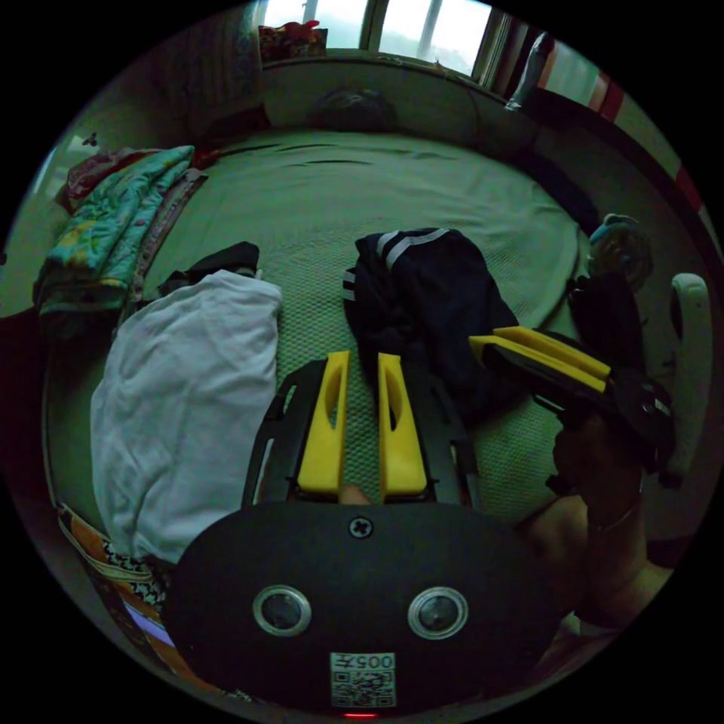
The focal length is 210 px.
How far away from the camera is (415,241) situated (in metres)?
0.244

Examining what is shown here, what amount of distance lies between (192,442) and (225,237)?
34.5 cm

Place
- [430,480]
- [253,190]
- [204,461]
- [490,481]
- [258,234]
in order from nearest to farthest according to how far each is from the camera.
[430,480] < [204,461] < [490,481] < [258,234] < [253,190]

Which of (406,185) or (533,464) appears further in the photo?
(406,185)

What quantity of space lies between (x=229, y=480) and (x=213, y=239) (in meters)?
0.400

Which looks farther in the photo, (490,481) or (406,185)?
(406,185)

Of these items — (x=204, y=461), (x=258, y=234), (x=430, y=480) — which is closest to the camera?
(x=430, y=480)

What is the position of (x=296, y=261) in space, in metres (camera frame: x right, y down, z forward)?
(-0.099, -0.153, 0.274)

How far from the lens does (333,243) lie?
29.2cm

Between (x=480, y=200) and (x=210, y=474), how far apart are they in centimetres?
78.9

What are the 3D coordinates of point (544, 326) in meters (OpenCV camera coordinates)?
(0.324, -0.075, 0.296)

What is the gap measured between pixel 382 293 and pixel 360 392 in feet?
0.351

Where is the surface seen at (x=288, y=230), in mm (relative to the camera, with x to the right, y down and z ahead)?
(-128, -230, 298)

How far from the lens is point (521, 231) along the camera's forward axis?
39.3 centimetres

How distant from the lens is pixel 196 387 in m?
0.171

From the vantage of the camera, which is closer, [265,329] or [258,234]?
[265,329]

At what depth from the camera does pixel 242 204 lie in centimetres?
33.0

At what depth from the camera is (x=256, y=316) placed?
204 mm

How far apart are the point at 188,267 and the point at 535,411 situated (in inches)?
24.13

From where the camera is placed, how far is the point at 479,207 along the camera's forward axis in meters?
0.402

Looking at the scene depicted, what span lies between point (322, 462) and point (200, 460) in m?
0.195

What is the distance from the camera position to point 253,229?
29.9 centimetres

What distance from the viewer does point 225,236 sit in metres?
0.294
